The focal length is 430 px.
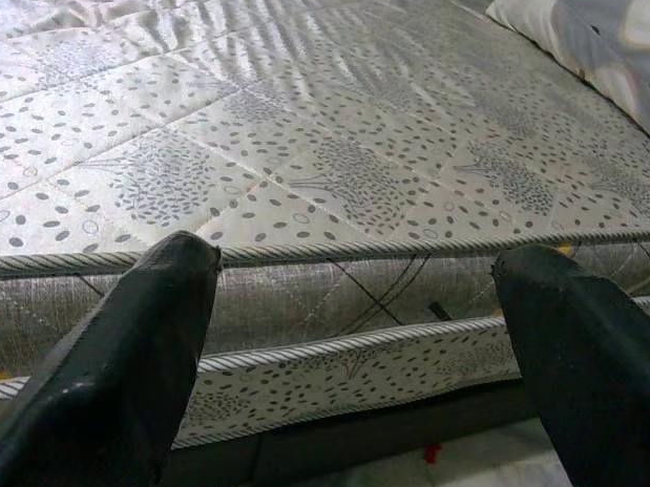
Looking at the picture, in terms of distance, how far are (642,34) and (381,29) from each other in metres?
0.35

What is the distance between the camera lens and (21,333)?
9.08 inches

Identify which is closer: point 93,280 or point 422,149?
point 93,280

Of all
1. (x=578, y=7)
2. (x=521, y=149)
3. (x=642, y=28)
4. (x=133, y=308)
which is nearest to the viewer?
(x=133, y=308)

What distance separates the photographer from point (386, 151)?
0.39 m

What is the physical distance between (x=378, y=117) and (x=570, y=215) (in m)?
0.20

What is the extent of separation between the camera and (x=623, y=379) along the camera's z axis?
0.06 meters

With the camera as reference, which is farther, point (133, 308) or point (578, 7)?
point (578, 7)

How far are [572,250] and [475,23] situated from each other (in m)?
0.62

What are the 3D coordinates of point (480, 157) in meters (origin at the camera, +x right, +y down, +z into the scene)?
(0.153, -0.084, 0.416)

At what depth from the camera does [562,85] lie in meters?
0.65

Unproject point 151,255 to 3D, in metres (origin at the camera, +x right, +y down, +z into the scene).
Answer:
(-0.034, 0.002, 0.084)

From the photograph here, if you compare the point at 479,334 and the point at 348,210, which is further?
the point at 479,334

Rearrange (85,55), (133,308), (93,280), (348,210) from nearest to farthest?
(133,308), (93,280), (348,210), (85,55)

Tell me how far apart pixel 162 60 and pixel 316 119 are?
0.554ft

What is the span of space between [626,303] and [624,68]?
0.71m

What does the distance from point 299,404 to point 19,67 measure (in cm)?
37.3

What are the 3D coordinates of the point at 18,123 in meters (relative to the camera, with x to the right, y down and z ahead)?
(-0.224, -0.088, 0.309)

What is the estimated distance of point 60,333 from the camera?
0.24 m

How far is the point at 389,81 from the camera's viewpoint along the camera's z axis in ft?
1.65

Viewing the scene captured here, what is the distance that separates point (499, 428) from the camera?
678mm

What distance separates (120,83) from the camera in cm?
37.5

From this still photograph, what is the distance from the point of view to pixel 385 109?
44.6cm
